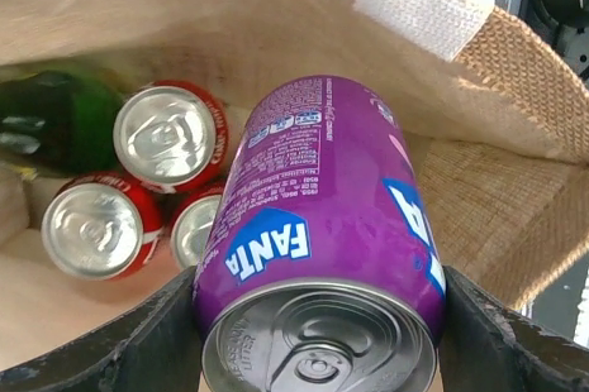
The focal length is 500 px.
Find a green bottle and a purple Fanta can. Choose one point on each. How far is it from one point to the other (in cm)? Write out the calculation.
Green bottle: at (47, 119), depth: about 24.6 cm
Purple Fanta can: at (319, 281), depth: about 10.0 cm
Offset in the image plane: about 15.2 cm
Depth offset = 24.6 - 10.0 = 14.6 cm
Total distance = sqrt(offset in the image plane^2 + depth offset^2) = sqrt(15.2^2 + 14.6^2) = 21.1 cm
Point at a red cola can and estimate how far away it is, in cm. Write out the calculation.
Location: (193, 220)
Opposite edges: (178, 263), (203, 189)
Apparent size = sqrt((203 - 178)^2 + (263 - 189)^2) = 78 px
Physical size: about 4.4 cm
Distance = focal length * physical size / apparent size = 500 * 4.4 / 78 = 28.2 cm
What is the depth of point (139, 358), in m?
0.09
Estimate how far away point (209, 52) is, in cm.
26.4
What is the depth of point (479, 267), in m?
0.19
